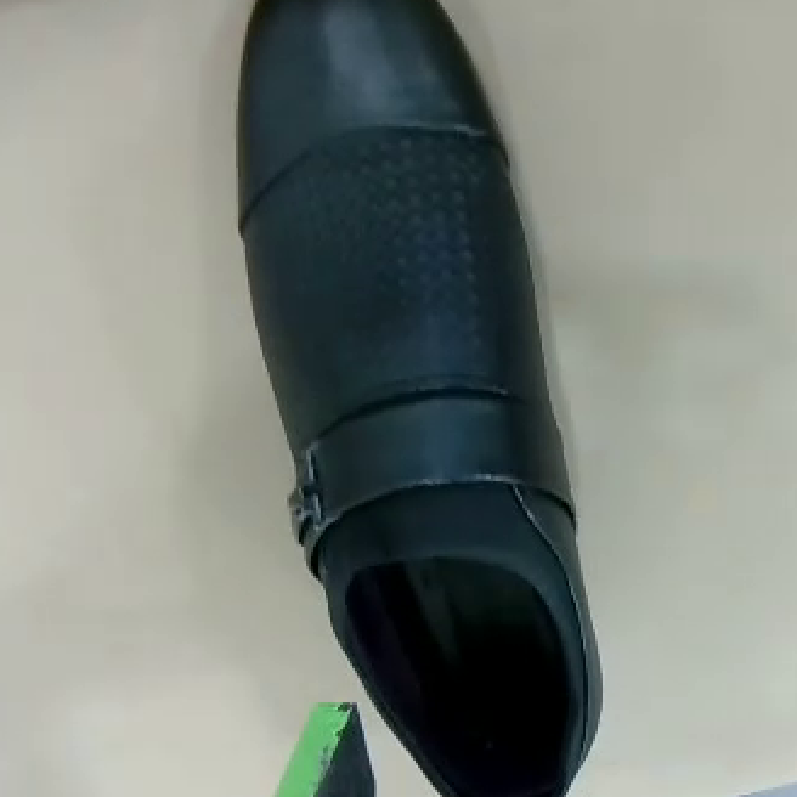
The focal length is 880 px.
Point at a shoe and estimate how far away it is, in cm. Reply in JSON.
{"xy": [399, 314], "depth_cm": 22.1}
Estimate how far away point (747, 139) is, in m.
0.271
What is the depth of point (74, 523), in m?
0.316
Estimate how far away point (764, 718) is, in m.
0.353
